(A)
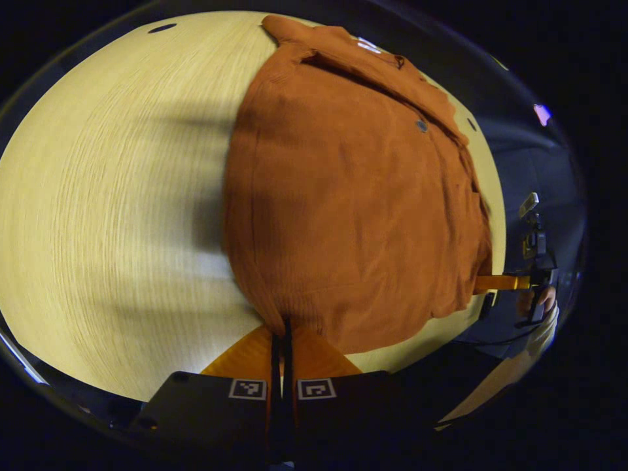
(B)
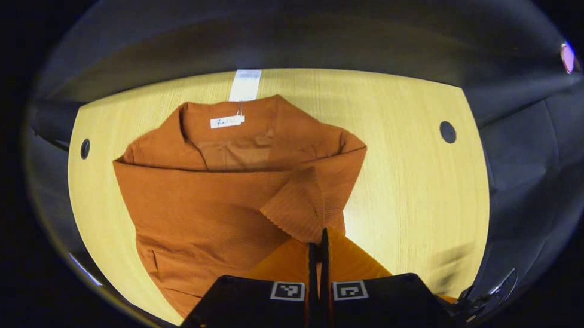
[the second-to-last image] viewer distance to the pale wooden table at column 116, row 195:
89 mm
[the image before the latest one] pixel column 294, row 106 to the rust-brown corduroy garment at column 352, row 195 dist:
100 mm
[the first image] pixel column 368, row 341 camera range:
179 mm
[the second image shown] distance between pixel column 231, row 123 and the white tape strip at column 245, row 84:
86 mm
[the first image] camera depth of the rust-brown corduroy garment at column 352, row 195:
167 mm
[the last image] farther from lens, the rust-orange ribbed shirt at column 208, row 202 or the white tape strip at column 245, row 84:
the white tape strip
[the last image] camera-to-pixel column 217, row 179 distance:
249 mm
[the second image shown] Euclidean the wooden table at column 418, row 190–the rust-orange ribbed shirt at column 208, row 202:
332 mm
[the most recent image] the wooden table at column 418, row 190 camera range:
275 mm
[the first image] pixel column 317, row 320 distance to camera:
150 mm
